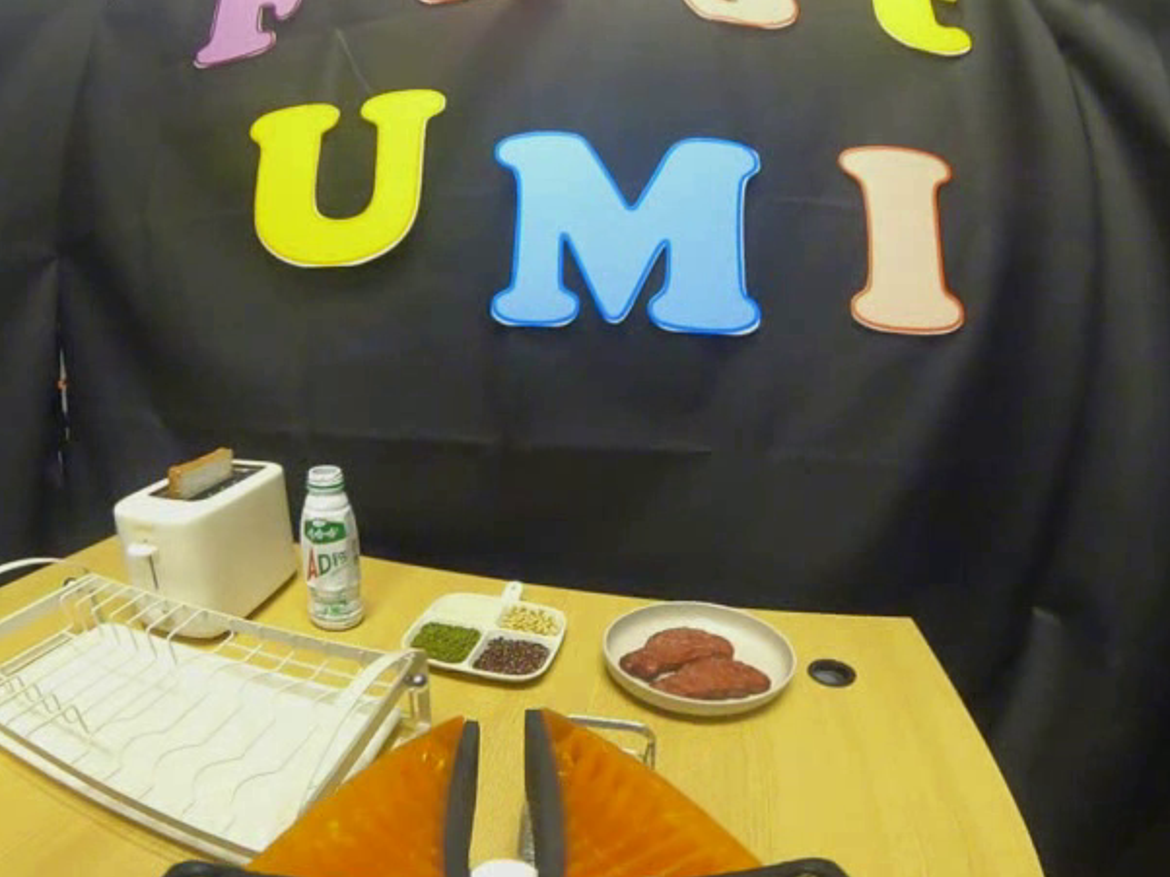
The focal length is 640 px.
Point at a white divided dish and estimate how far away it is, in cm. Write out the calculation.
Pixel: (486, 638)
Opposite edges: (405, 634), (564, 634)
Size in the image = 564 - 405 = 159 px
True size ~ 16.7 cm
Distance = focal length * true size / size in the image = 640 * 16.7 / 159 = 67.2 cm
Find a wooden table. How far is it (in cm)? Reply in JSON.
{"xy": [902, 833], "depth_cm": 33.3}
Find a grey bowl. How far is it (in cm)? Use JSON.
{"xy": [700, 658], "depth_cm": 60.1}
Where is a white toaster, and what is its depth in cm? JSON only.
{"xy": [208, 537], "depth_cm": 58.2}
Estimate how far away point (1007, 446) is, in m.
0.690
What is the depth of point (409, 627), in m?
0.675
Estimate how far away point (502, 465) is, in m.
0.850
